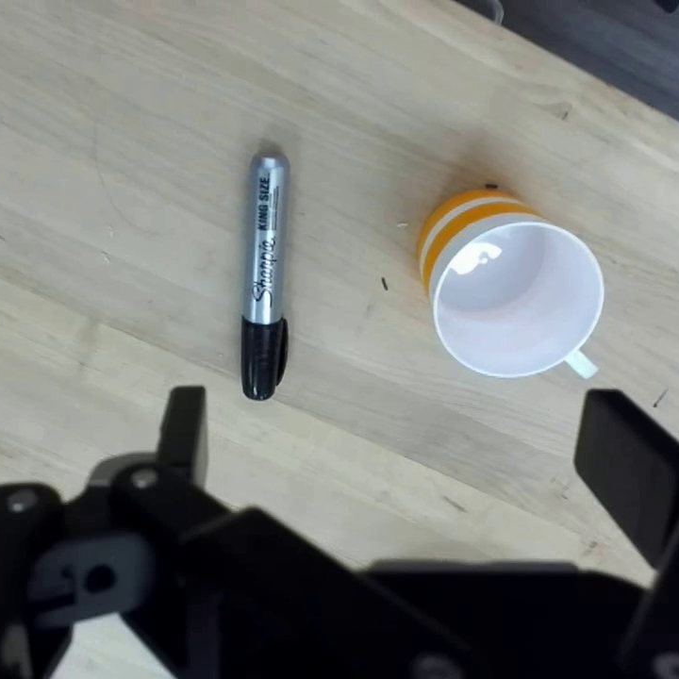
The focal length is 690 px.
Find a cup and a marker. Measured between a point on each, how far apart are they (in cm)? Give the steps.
Cup: at (506, 288), depth ≈ 37.6 cm
Marker: at (267, 273), depth ≈ 37.0 cm
Difference in the image plane ≈ 13.0 cm
Depth difference = 37.6 − 37.0 = 0.6 cm
Total distance = √(difference in the image plane² + depth difference²) = √(13.0² + 0.6²) = 13.0 cm
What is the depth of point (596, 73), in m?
1.111
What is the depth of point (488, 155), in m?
0.358
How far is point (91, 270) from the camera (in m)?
0.398
